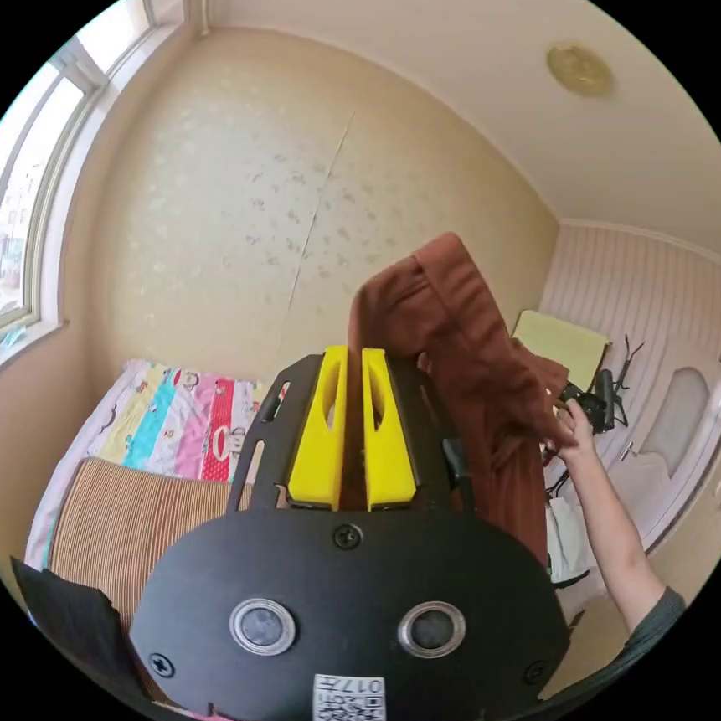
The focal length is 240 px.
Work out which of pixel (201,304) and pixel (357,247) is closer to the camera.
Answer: pixel (201,304)
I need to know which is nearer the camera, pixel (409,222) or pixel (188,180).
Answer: pixel (188,180)
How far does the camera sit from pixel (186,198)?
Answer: 101 cm
